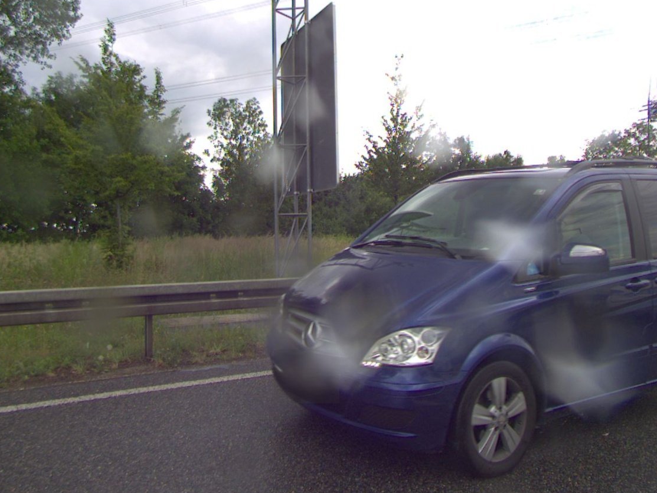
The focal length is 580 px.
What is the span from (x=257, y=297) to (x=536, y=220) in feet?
10.2

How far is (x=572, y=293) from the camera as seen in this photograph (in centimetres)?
399

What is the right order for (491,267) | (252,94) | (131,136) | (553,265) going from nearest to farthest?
(553,265), (491,267), (131,136), (252,94)

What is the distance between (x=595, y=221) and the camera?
22.5 feet

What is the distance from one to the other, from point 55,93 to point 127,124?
1091 inches

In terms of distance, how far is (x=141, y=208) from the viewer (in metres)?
32.2

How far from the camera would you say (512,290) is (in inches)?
162

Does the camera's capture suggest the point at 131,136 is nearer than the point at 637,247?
No

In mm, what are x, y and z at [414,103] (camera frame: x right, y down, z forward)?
(2752, -4445, 18707)

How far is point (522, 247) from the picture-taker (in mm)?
4517

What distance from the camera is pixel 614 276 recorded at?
4.17 meters

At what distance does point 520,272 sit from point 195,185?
3563 cm

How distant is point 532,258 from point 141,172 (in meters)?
11.5

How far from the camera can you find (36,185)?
30.2m

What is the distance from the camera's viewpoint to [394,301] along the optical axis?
5.19m

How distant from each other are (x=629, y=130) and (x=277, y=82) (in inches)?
2764

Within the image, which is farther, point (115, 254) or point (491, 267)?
point (115, 254)

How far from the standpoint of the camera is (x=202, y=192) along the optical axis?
127 ft

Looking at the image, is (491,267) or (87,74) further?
(87,74)

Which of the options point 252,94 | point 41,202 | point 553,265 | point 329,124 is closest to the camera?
point 553,265

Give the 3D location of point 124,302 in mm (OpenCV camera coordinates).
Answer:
(-2045, 539, 5775)

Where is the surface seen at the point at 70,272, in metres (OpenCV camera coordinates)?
(-5.18, 0.50, 11.47)

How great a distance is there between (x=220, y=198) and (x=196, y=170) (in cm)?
316
